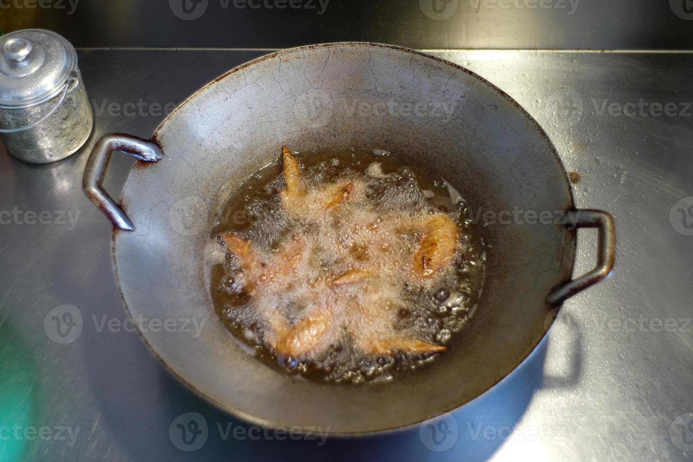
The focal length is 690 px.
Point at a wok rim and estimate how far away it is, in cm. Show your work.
Position in the image: (350, 433)
Edge pixels: (194, 392), (502, 90)
Span in the image = sqrt((502 - 194)^2 + (392 - 90)^2) = 431 px
True span ≈ 38.0 cm
Distance from the camera = focal length * true span / span in the image = 690 * 38.0 / 431 = 60.8 cm
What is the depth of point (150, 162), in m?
0.728
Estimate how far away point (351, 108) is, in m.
0.828
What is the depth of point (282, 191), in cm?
81.2
